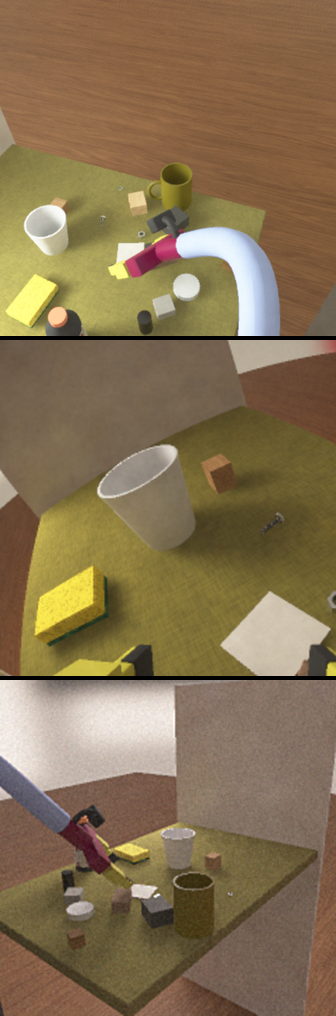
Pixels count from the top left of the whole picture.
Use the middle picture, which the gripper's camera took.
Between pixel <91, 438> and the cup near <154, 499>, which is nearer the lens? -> I'd say the cup near <154, 499>.
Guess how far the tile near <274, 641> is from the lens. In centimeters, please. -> About 17.1 centimeters from the camera.
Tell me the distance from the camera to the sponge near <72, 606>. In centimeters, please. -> About 27.0 centimeters from the camera.
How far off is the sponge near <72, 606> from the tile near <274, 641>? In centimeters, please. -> Roughly 20.7 centimeters.
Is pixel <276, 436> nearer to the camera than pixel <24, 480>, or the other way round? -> The closer one is pixel <276, 436>.
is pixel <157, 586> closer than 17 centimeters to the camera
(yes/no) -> no
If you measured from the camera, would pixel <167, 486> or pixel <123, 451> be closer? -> It's pixel <167, 486>.
